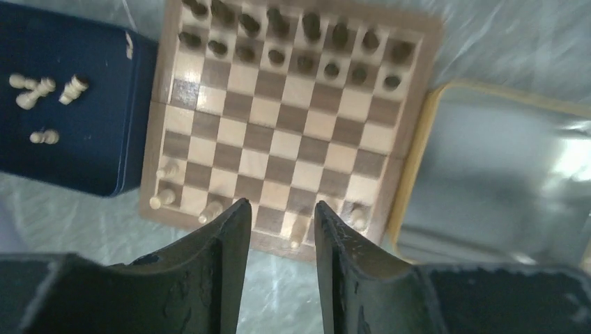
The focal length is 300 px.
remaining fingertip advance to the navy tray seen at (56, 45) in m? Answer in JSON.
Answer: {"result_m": 0.265}
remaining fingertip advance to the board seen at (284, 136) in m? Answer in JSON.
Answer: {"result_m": 0.154}
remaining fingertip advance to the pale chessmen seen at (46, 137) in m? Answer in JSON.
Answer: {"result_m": 0.181}
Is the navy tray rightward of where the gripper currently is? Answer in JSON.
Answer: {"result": false}
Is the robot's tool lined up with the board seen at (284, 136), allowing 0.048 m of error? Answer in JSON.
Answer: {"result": false}
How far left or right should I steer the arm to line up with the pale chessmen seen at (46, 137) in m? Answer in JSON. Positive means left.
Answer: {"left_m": 0.306}
